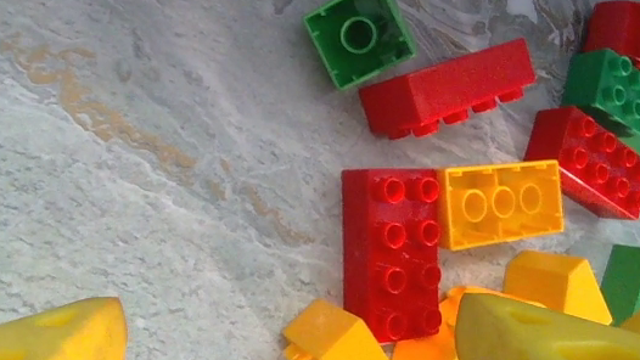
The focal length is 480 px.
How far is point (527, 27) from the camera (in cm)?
23.9
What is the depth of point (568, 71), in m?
0.249
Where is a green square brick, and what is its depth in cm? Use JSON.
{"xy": [634, 276], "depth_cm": 23.8}
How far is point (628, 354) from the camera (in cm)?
6.7
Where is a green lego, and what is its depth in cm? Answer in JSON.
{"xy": [361, 35], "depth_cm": 18.1}
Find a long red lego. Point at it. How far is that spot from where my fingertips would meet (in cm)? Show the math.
Where the fingertips would meet: at (288, 322), depth ≈ 9.3 cm
Long red lego: at (406, 105), depth ≈ 17.3 cm
Ahead = object depth - fingertip depth = 17.3 - 9.3 = 8.0 cm
Right of the fingertips ≈ 4.4 cm
Down from the fingertips ≈ -4.9 cm
Straight-line distance = sqrt(ahead^2 + right^2 + down^2) = sqrt(8.0^2 + 4.4^2 + (-4.9)^2) = 10.4 cm
